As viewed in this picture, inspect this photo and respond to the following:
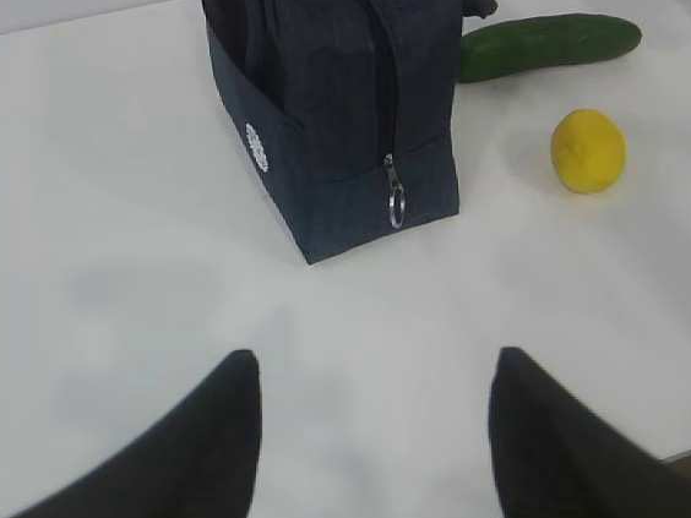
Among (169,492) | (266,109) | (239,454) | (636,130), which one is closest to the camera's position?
(169,492)

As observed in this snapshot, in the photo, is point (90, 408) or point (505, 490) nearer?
point (505, 490)

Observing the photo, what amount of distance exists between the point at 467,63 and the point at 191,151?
23.5cm

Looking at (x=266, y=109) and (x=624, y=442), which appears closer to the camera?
(x=624, y=442)

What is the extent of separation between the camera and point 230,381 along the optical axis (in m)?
0.102

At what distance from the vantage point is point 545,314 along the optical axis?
382 mm

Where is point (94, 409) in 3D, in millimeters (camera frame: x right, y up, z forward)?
(-143, -86, 357)

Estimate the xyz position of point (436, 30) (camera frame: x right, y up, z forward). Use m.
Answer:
(0.047, 0.119, 0.308)

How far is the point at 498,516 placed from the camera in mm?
315

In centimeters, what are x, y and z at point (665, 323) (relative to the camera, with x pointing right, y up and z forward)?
(20.0, -4.0, 37.5)

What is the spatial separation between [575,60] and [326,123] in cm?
30.9

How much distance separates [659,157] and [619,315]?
152 mm

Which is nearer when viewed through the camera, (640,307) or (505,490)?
(505,490)

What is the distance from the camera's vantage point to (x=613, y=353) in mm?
365

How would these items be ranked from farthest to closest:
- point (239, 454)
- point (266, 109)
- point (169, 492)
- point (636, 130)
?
point (636, 130)
point (266, 109)
point (239, 454)
point (169, 492)

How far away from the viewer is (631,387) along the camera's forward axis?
13.86 inches

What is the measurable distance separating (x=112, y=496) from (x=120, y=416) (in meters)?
0.304

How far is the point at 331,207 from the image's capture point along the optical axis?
0.365 meters

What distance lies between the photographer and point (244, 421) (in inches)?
4.21

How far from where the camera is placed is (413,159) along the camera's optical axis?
0.364 metres

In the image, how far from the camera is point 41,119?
0.509 meters

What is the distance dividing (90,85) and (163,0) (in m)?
0.133

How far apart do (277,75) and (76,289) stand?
0.209m
